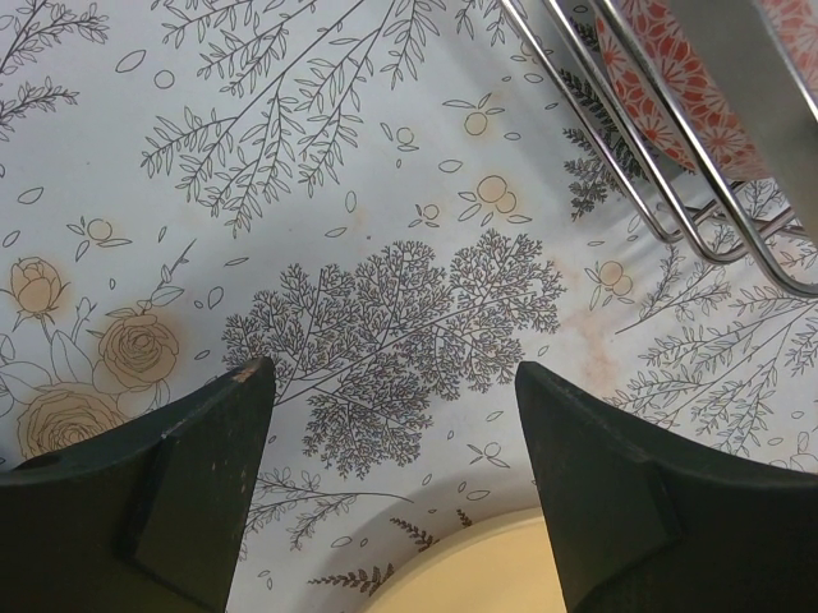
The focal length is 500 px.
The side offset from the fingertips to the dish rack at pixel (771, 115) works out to 6.4 centimeters right.
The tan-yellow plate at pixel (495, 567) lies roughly 11.7 centimeters from the fingertips.
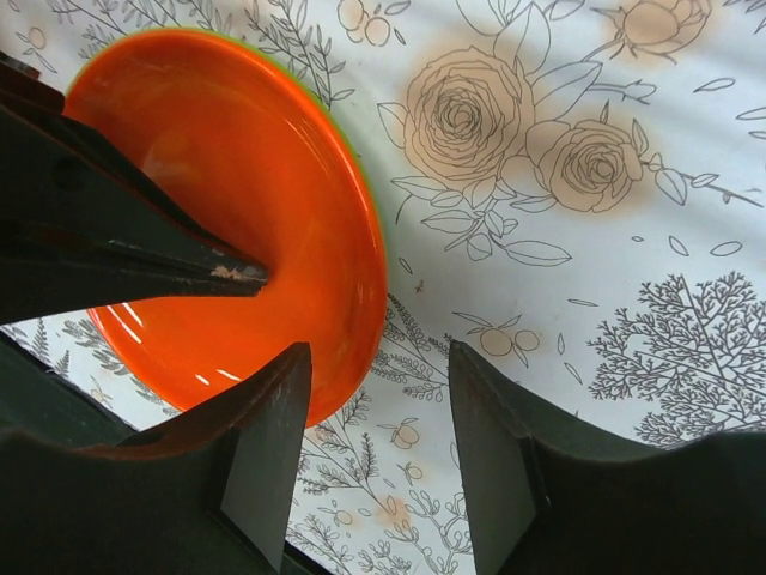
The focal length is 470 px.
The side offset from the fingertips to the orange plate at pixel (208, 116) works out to 6.1 centimeters left.
